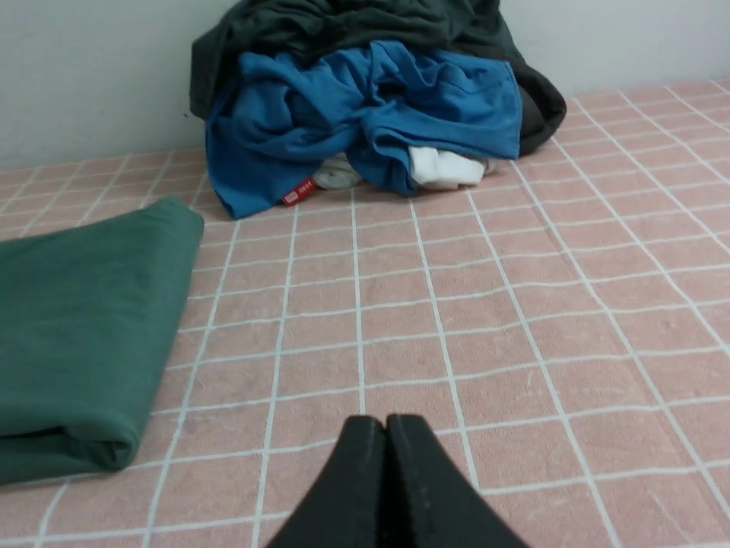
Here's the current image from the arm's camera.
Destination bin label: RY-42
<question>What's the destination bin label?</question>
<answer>RY-42</answer>
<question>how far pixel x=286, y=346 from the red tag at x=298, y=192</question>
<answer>Around 201 mm, point to point.</answer>
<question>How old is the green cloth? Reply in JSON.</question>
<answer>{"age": null, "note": "can't tell from the photo"}</answer>
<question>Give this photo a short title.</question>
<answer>Fabrics on a checked surface</answer>
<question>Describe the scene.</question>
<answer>A folded green cloth lies at the left on a pinkish surface with a grid of pale lines. A crumpled pile of blue, dark and white fabric sits at the back, in front of a pale wall. Dark gripper fingers show at the bottom edge.</answer>
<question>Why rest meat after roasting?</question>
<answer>Resting helps the meat keep more of its juices when it's cut.</answer>
